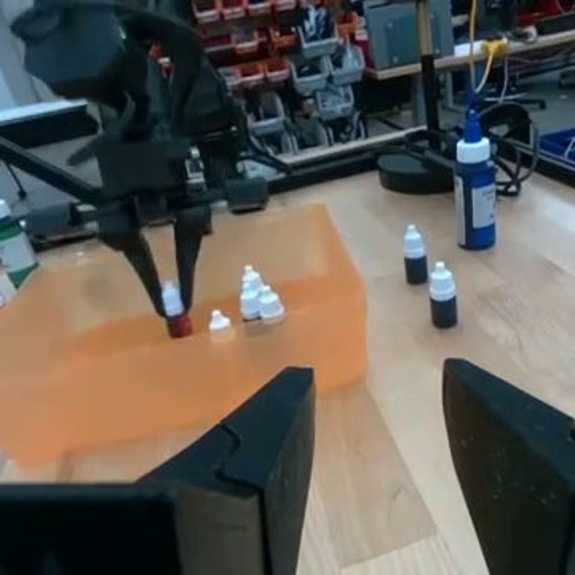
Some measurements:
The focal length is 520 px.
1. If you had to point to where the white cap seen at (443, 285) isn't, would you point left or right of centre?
Left.
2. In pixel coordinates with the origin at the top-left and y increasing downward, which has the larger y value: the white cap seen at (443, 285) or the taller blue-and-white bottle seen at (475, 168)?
The white cap.
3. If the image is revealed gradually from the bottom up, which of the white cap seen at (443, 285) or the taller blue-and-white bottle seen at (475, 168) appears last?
The taller blue-and-white bottle.
